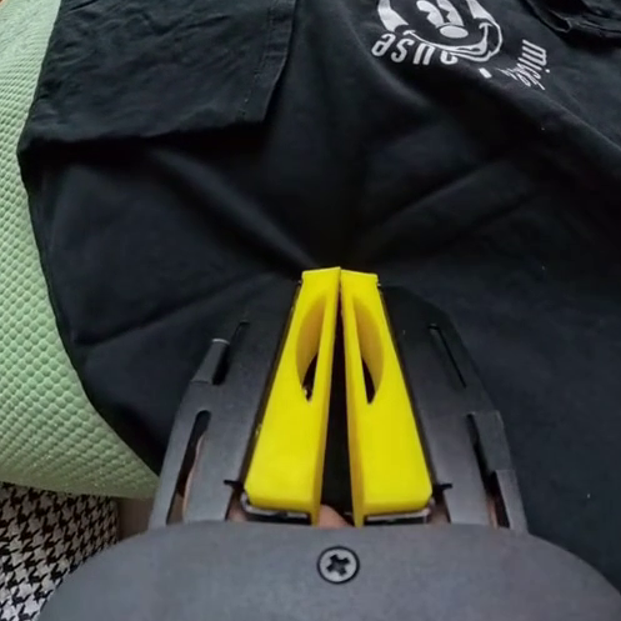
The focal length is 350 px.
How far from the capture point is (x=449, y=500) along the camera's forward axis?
0.061m

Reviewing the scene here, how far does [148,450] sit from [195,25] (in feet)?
0.877

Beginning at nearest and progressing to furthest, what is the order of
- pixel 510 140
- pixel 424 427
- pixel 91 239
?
pixel 424 427 < pixel 510 140 < pixel 91 239

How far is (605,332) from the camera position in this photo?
0.471 ft

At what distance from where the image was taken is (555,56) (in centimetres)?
16.7

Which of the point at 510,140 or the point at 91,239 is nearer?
the point at 510,140

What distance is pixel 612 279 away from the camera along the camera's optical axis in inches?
5.67

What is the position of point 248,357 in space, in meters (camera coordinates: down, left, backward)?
(0.012, 0.017, -0.092)

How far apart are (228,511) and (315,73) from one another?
0.687ft

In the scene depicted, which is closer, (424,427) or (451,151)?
(424,427)

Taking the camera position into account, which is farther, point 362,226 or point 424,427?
point 362,226

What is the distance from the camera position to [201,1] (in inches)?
7.34

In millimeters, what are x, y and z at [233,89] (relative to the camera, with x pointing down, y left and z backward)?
(-128, 48, -179)

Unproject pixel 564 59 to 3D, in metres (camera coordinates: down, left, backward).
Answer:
(-0.178, -0.175, -0.166)

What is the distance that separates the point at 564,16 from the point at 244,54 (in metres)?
0.246

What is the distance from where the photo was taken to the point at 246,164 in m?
0.176

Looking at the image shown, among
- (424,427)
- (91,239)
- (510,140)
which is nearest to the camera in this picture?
(424,427)

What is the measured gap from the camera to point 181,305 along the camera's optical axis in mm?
176

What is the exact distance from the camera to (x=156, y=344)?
0.575ft

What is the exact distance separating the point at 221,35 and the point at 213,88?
46mm

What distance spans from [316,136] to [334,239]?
0.186ft

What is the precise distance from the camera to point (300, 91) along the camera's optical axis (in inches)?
6.90

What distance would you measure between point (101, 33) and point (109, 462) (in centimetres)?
30.5
